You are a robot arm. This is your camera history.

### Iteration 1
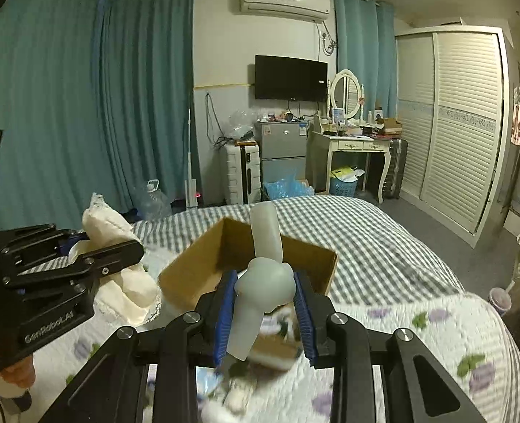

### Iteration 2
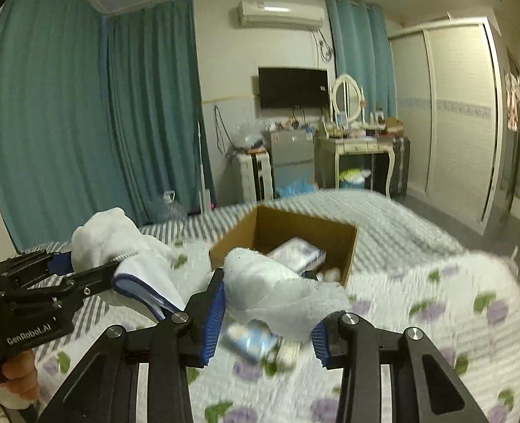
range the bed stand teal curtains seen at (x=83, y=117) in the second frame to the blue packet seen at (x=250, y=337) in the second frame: 184.4cm
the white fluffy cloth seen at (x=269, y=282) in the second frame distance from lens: 10.0cm
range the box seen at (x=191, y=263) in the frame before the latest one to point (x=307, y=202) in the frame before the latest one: 43.8cm
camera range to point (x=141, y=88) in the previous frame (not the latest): 164.7cm
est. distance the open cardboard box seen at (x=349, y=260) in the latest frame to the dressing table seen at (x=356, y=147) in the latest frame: 191.2cm
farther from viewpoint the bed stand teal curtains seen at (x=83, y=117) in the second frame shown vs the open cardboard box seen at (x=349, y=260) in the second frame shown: the bed stand teal curtains
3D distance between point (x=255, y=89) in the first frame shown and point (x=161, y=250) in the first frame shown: 182.5cm
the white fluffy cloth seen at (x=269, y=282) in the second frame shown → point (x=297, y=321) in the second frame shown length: 2.3cm
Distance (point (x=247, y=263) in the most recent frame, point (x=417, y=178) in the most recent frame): 279.8cm
